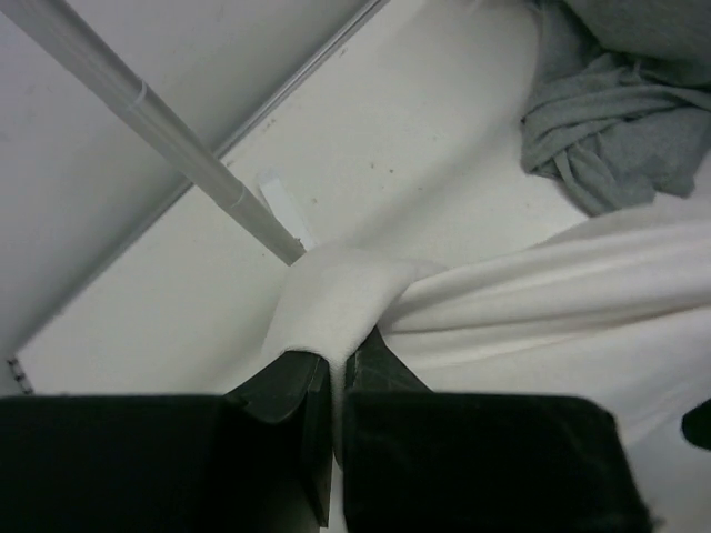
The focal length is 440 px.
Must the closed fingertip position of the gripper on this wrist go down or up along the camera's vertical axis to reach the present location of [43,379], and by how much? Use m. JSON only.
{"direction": "down", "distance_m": 0.133}

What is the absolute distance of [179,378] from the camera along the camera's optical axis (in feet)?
1.809

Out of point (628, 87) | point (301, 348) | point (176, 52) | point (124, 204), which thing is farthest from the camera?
point (124, 204)

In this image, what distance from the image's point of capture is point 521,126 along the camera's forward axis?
1.755ft

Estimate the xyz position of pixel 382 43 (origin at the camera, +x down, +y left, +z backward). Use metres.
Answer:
(-0.329, -0.035, -0.620)

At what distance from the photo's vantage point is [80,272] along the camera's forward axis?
65.5cm

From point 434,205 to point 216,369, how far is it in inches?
13.38

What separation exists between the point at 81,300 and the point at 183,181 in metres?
0.227

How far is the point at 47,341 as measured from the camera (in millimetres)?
617

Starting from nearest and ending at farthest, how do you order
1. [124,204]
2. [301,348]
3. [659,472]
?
[301,348] < [659,472] < [124,204]

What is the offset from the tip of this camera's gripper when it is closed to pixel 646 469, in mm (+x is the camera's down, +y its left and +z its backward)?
(169, -277, -254)

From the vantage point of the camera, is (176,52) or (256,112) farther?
(256,112)

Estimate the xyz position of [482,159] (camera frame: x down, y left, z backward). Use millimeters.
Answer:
(-140, -154, -535)

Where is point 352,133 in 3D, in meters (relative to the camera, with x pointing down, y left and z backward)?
(-0.189, 0.008, -0.591)

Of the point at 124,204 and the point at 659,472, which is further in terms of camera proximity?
the point at 124,204

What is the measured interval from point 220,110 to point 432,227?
14.16 inches

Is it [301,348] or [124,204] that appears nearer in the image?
[301,348]

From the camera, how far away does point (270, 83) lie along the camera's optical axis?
2.157 feet

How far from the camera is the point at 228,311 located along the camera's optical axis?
1.839 ft

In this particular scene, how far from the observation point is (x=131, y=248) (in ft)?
2.060

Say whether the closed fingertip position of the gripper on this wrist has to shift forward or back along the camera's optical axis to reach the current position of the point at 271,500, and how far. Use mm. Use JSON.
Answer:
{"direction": "back", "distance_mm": 98}

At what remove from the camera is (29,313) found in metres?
0.640

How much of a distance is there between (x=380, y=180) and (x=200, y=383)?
1.129ft

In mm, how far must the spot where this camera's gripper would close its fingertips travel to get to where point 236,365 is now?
426

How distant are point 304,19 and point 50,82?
1.119 feet

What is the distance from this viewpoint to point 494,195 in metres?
0.519

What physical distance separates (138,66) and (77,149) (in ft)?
0.421
